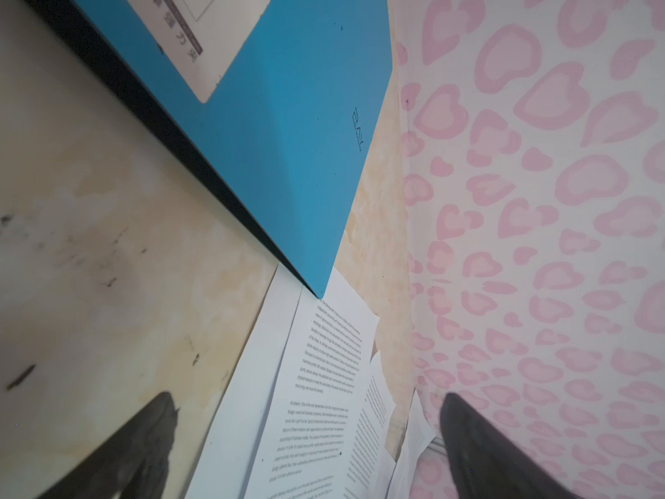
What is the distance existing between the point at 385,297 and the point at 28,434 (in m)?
0.400

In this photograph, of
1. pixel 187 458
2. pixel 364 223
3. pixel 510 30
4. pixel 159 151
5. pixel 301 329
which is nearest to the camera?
pixel 159 151

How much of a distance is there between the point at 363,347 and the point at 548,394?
53.7cm

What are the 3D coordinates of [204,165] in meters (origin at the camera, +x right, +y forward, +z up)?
(-0.066, 0.137, 0.040)

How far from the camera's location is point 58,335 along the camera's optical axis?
0.288 feet

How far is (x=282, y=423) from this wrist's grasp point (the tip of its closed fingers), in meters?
0.146

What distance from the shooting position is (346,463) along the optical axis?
1.128ft

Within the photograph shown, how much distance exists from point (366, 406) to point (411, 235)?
0.307m

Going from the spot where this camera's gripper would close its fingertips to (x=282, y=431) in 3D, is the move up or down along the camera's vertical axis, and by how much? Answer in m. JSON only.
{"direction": "down", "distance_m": 0.083}

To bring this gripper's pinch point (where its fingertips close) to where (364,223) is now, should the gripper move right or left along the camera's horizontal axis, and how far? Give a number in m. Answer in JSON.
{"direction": "right", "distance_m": 0.047}

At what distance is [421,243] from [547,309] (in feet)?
0.794

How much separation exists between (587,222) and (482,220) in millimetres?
131

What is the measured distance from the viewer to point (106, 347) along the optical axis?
101 millimetres

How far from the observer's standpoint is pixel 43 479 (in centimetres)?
8.7

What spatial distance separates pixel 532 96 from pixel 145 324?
49.7 centimetres

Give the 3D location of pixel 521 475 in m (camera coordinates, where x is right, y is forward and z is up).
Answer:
(0.041, 0.065, -0.046)

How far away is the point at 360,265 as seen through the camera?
1.110 ft

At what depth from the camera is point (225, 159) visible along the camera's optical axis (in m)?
0.127

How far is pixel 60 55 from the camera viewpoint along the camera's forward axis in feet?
0.273

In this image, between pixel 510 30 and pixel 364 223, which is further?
pixel 510 30

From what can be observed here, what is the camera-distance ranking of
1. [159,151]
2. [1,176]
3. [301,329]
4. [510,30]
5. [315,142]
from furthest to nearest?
1. [510,30]
2. [301,329]
3. [315,142]
4. [159,151]
5. [1,176]

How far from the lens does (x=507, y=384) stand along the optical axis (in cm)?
68.2

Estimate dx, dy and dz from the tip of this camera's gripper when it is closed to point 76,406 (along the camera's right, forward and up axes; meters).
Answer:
(-0.084, 0.000, -0.003)

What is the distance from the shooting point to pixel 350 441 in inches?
13.72

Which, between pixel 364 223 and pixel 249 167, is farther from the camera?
pixel 364 223

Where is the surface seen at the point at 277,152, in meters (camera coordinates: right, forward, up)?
(-0.034, 0.165, 0.055)

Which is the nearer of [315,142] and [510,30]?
[315,142]
